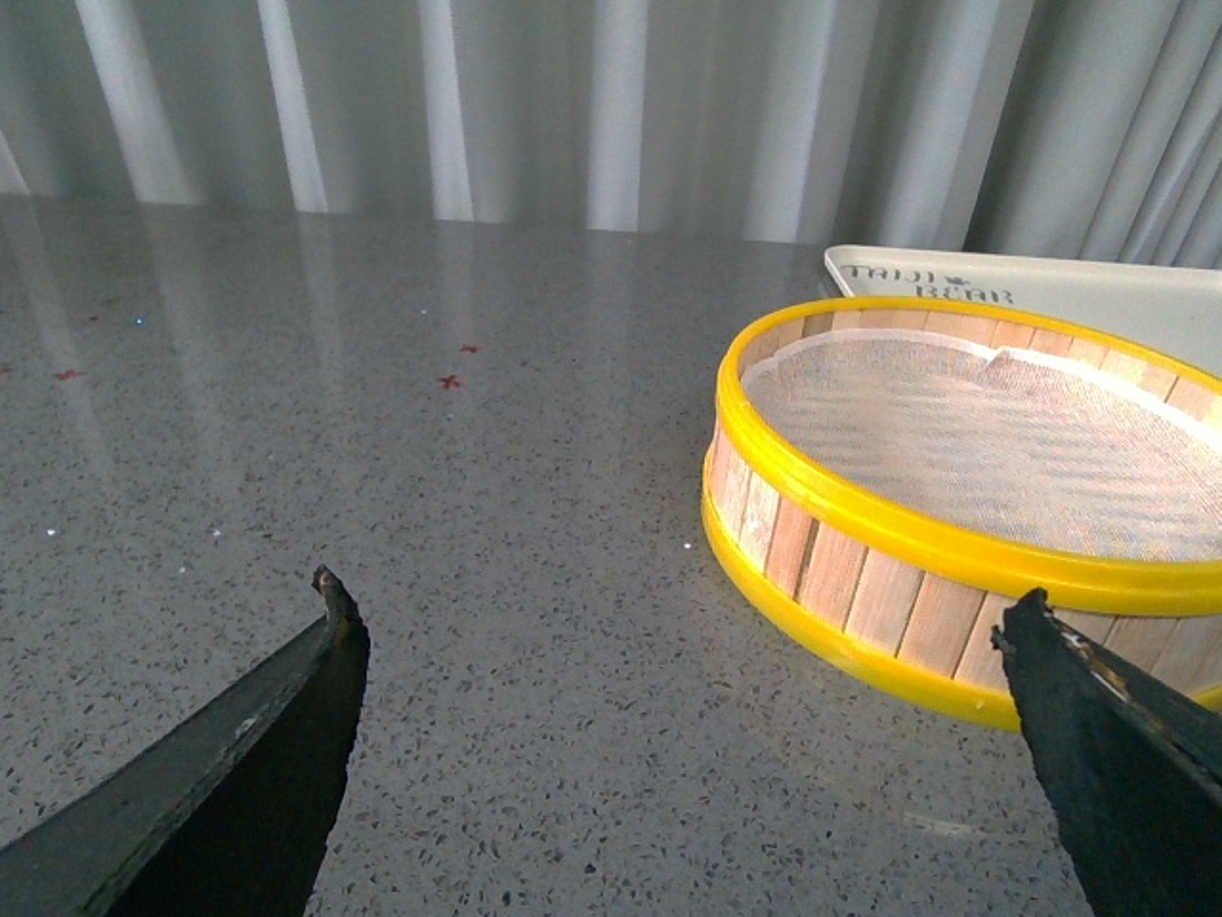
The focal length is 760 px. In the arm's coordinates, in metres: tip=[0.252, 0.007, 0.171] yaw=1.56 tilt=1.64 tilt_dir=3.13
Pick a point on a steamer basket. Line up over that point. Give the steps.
Steamer basket: at (892, 591)
Spot straight below the gripper: below the picture
Gap right in the picture ≈ 0.082 m
Gap up in the picture ≈ 0.114 m
Picture right, in the arm's axes = (cos(yaw), sin(yaw)) = (cos(1.56), sin(1.56)) = (0.011, 1.000)
Picture up, in the arm's axes = (-sin(yaw), cos(yaw)) = (-1.000, 0.011)
Move = gap right × picture right + gap up × picture up = 0.082 × (0.011, 1.000) + 0.114 × (-1.000, 0.011) = (-0.113, 0.083) m
New position = tip + move = (0.252, 0.007) + (-0.113, 0.083) = (0.139, 0.090) m
Distance to move = √((-0.113)² + 0.083²) = 0.140 m
Lined up to begin with (within 0.02 m)? 0.140 ≥ 0.02, so no
